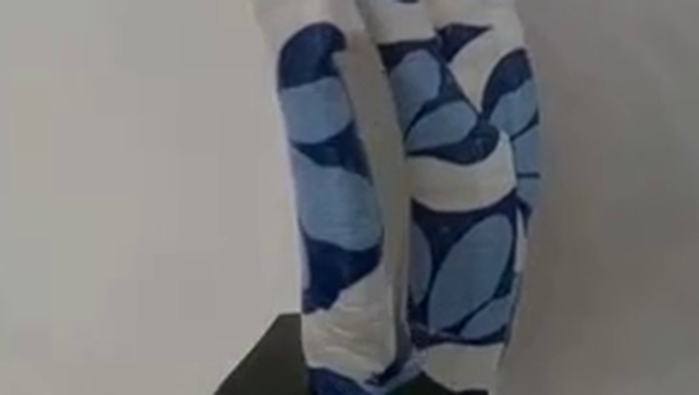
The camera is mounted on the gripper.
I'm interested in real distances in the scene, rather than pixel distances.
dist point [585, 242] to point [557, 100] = 2.4 cm
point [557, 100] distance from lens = 14.6 cm
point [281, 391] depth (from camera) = 8.0 cm
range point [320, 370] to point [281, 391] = 0.5 cm
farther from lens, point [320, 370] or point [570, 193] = point [570, 193]
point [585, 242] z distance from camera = 14.5 cm
